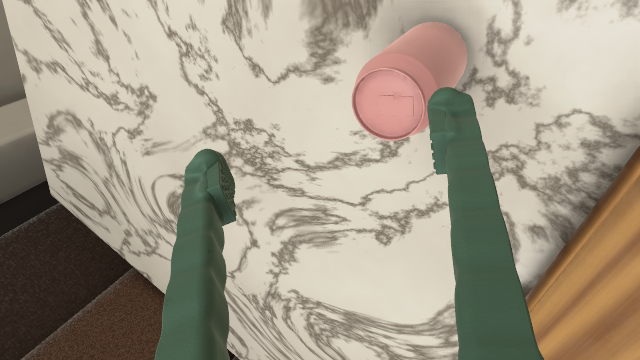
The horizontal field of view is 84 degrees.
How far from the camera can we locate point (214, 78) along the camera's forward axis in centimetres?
47.5

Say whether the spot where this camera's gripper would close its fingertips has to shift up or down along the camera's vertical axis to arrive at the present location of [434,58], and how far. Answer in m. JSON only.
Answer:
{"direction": "up", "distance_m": 0.064}

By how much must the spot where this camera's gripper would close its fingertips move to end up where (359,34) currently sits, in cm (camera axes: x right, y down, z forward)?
(3.6, -12.3, 17.3)

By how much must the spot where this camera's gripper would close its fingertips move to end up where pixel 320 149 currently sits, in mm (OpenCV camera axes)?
(-2, -20, 278)

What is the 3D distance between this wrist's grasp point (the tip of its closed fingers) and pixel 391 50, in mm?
105

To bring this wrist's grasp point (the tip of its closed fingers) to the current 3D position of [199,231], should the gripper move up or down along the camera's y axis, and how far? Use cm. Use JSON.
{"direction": "down", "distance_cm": 3.5}

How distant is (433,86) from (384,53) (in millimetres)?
39

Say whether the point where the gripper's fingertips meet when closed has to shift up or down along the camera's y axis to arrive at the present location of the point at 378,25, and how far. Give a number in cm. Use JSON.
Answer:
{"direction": "up", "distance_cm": 12.6}

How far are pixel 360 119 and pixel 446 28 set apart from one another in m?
0.110

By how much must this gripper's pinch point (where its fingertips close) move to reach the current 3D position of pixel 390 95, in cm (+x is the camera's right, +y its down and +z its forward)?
(4.4, -3.7, 6.3)

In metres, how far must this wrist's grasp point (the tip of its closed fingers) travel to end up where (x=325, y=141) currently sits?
0.268

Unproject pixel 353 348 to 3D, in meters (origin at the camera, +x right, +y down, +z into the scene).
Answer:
(0.064, 0.322, 0.679)

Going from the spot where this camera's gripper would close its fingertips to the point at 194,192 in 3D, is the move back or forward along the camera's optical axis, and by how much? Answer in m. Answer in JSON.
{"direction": "back", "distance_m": 0.030}

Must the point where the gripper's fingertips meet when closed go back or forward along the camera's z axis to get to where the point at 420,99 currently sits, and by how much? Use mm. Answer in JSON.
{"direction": "forward", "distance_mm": 55}

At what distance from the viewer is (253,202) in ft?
1.917

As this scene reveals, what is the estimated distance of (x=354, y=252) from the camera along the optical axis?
1.724 ft

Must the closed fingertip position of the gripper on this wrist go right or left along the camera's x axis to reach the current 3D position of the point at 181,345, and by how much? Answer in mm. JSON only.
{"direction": "left", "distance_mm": 32}

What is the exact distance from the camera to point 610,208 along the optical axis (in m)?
0.291

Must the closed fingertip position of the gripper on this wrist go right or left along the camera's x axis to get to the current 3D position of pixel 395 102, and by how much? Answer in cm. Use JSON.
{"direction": "right", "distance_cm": 4.7}

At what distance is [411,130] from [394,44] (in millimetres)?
65
